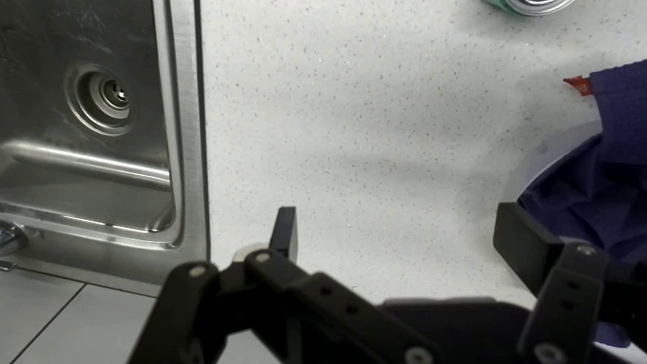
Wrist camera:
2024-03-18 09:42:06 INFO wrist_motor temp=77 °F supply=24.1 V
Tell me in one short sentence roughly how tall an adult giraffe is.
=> An adult giraffe is roughly 4.5 to 5.5 metres tall.
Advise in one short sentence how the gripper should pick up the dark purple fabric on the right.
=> Pinch a raised fold of the fabric and lift it slowly so it doesn't drag its container along.
I'm trying to figure out if the surface at column 408, row 281 or the surface at column 503, row 157 is closer to the camera. Which? Answer in JSON.
=> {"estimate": "surface at column 503, row 157"}
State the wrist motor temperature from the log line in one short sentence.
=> The wrist motor temperature is 77 °F.
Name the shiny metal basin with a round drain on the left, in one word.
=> Sink
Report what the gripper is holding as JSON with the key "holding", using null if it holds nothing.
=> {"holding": null}
